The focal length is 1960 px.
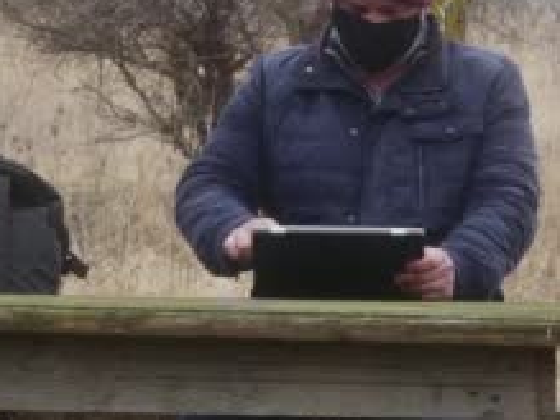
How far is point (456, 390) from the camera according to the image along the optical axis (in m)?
3.06

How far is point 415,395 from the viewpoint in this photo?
120 inches

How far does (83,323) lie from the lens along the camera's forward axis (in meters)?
2.87

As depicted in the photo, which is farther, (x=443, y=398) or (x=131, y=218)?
(x=131, y=218)

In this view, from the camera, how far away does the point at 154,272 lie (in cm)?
778

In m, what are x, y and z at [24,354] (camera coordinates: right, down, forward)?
(-0.40, 0.22, 3.06)

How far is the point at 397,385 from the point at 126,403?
0.42 meters

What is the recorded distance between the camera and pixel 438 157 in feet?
11.5

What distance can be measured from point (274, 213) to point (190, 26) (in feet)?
19.4

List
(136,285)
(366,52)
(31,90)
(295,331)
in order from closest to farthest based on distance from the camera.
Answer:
(295,331) < (366,52) < (136,285) < (31,90)

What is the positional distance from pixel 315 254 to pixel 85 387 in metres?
0.44

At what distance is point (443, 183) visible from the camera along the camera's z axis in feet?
11.5

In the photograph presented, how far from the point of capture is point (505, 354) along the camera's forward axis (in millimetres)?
3060

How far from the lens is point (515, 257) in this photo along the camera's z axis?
3.43 meters

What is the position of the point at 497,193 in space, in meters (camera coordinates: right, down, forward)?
(0.38, -0.03, 3.45)

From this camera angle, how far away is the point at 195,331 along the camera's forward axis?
287cm

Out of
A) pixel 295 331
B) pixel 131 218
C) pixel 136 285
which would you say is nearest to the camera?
pixel 295 331

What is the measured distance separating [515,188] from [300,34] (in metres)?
5.93

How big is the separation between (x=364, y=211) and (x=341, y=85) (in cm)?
23

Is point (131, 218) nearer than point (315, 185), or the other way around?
point (315, 185)

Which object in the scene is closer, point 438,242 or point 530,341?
point 530,341

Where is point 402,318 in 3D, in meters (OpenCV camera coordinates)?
(0.18, 0.16, 2.84)

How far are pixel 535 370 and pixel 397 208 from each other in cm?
52
